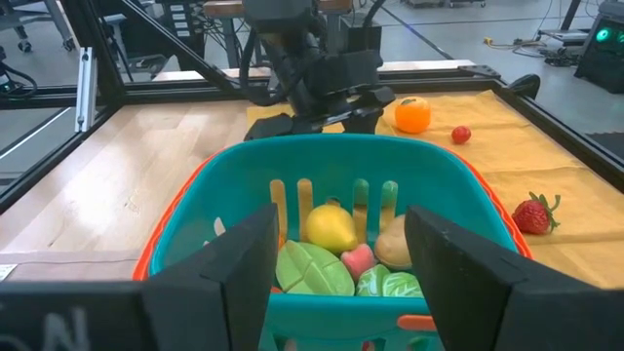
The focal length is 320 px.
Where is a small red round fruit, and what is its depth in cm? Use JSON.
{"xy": [460, 135], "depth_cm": 44.8}
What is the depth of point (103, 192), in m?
0.39
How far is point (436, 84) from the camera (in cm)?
59.7
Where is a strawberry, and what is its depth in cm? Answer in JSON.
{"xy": [531, 215], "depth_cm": 31.2}
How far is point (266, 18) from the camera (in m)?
0.29
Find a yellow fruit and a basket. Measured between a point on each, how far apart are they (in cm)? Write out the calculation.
Yellow fruit: pixel (330, 225), depth: about 28.0 cm
Basket: pixel (328, 322), depth: about 15.7 cm
Offset across the image: about 3.0 cm
Depth offset = 28.0 - 15.7 = 12.3 cm
Distance = sqrt(offset across the image^2 + depth offset^2) = sqrt(3.0^2 + 12.3^2) = 12.7 cm
